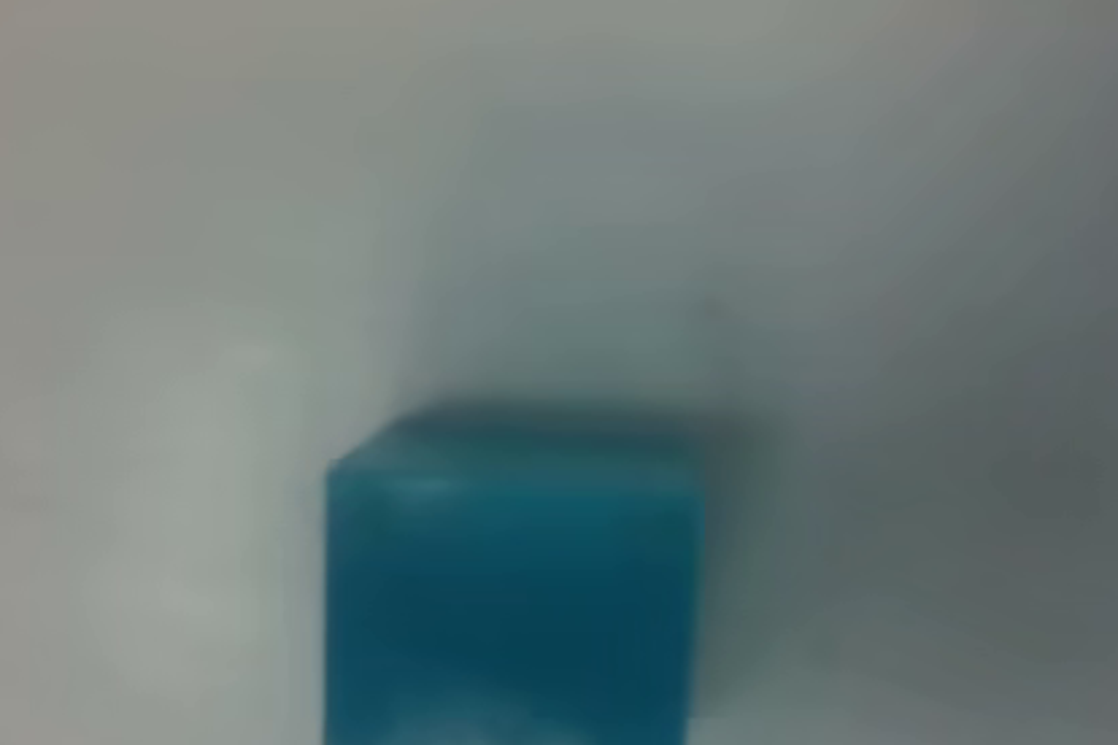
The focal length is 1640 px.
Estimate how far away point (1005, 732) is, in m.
0.217
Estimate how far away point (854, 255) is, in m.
0.210
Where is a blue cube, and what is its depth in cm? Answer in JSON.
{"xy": [511, 554], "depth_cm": 17.5}
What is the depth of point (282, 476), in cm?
21.6
